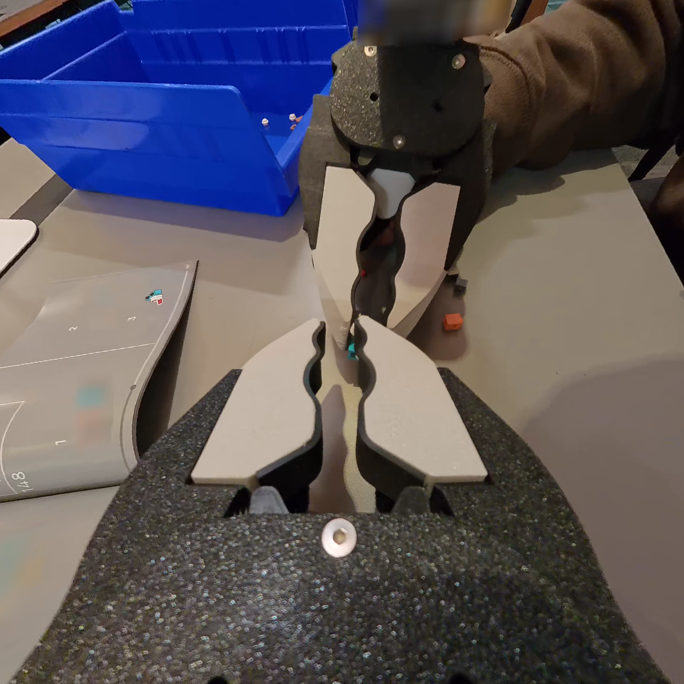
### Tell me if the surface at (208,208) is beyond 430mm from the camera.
no

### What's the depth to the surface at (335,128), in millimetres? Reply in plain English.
Its depth is about 139mm.

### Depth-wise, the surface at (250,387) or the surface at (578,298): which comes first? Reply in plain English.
I'd say the surface at (250,387).

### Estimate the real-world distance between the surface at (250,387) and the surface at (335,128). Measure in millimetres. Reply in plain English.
My estimate is 130mm.

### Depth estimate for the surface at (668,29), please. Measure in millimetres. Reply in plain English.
About 210mm.

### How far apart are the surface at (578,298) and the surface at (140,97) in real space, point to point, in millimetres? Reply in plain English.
They're about 335mm apart.

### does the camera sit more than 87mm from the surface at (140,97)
yes

